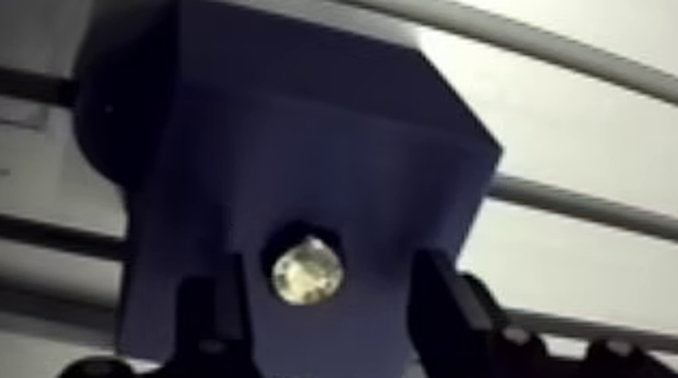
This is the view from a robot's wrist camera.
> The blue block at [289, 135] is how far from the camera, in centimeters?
Approximately 17.2 cm
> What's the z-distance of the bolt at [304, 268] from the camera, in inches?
Approximately 7.2 in
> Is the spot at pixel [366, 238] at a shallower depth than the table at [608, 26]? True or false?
True
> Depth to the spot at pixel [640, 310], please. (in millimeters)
Approximately 311 mm
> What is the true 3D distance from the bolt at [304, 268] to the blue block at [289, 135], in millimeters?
Approximately 31 mm
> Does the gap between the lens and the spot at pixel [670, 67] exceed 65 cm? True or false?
False
